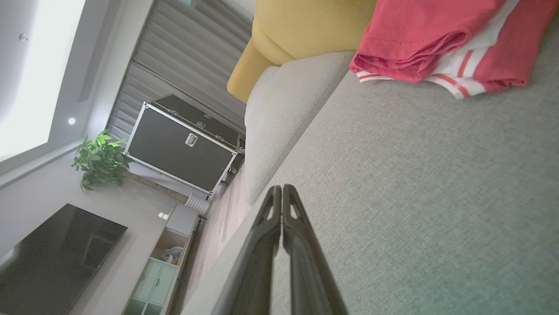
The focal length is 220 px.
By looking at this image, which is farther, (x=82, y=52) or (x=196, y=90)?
(x=196, y=90)

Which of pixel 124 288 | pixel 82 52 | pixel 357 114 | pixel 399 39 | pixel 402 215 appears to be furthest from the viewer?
pixel 82 52

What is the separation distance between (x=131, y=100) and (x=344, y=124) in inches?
156.84

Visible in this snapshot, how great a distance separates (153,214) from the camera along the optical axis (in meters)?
3.040

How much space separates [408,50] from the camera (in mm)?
186

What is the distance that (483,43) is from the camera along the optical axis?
5.32 inches

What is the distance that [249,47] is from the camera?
2.445 m

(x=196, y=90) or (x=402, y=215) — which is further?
(x=196, y=90)

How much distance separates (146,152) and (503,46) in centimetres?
297.0

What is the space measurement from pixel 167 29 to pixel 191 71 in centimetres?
58.7

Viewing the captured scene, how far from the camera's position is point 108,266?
217.7 centimetres

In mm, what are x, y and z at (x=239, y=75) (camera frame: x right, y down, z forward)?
(-484, -1178, 2553)

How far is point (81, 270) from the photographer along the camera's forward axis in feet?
6.403

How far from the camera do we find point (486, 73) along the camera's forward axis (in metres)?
0.135

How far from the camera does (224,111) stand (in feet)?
11.469

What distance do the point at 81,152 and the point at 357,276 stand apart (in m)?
3.755

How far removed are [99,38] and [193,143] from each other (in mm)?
1882

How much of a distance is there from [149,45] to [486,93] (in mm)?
3906

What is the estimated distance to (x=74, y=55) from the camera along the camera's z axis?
7.934 feet

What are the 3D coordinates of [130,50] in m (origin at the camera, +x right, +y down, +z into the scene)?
(-2.102, -1.750, 2.951)

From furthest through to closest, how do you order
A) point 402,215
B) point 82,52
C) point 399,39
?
1. point 82,52
2. point 399,39
3. point 402,215

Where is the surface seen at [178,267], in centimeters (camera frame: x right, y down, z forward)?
(-106.8, 98.3, 225.7)

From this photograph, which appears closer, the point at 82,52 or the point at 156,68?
the point at 82,52
